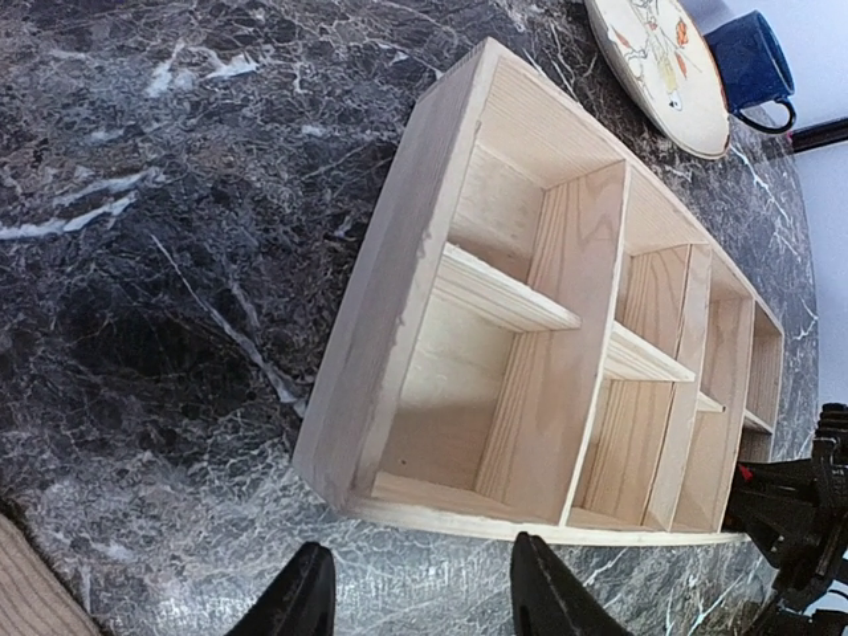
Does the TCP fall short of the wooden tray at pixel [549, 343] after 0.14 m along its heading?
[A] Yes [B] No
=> B
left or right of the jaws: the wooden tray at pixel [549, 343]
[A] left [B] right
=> B
